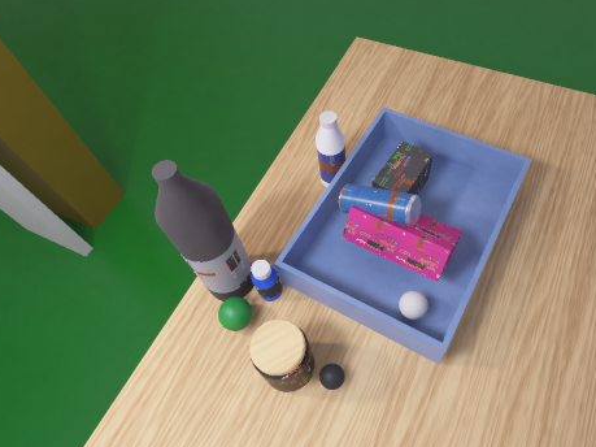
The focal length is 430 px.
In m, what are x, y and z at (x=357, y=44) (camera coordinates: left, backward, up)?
(-0.151, -1.101, 0.446)

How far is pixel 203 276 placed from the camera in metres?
0.688

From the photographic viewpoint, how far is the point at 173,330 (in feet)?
2.487

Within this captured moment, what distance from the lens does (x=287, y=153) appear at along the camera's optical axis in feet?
3.078

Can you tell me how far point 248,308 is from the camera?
71.6cm

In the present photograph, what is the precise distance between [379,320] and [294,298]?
171mm

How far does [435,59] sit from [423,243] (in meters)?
0.580

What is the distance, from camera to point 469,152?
32.42 inches

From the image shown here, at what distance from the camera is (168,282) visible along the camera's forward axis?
1.829 meters

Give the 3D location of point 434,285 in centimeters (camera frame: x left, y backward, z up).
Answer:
(-23.7, -73.5, -10.7)

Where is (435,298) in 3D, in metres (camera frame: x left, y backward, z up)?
(-0.235, -0.722, -0.128)

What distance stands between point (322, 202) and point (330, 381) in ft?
0.995

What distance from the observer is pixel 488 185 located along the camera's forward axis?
0.829 meters

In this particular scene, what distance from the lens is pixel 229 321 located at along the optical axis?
0.702 m

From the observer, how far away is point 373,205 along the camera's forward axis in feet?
2.320

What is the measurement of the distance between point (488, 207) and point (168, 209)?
578mm

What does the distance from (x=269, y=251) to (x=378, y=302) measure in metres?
0.224

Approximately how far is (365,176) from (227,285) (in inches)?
14.07
